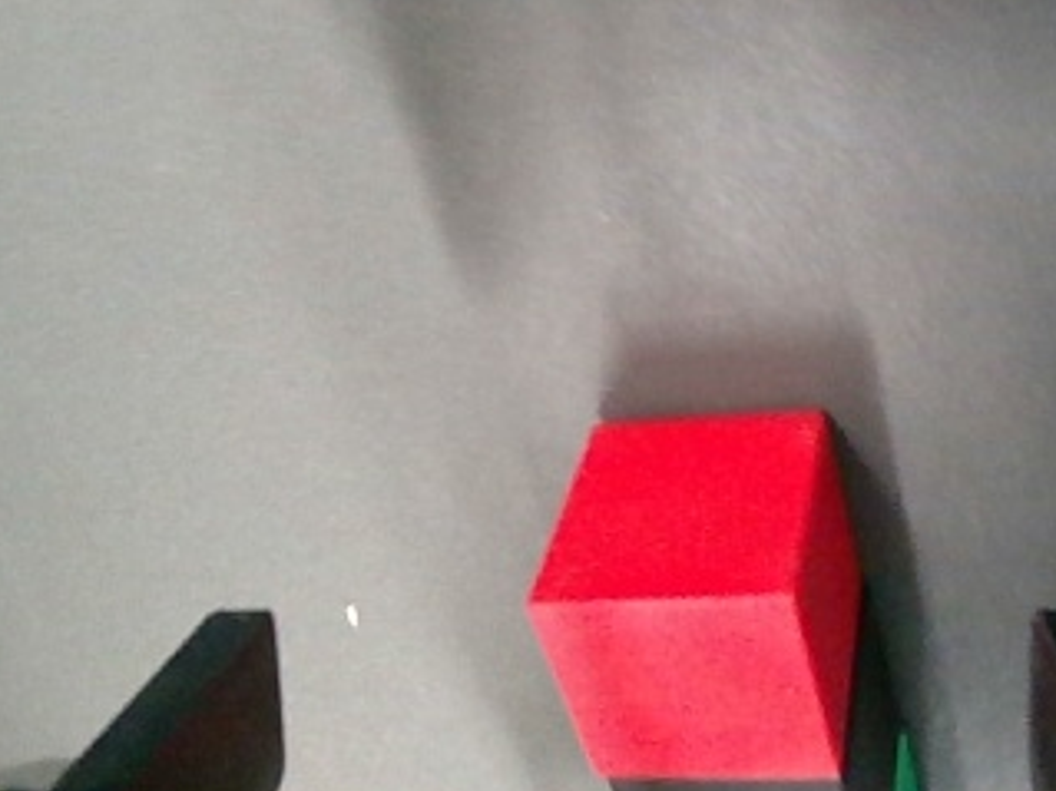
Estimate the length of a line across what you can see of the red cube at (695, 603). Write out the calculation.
Actual span ≈ 4.7 cm
Edges: (695, 418), (695, 779)
Span in pixels = 779 - 418 = 361 px
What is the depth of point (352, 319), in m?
0.19
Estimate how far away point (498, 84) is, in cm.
16.3
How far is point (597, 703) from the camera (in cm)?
16.3
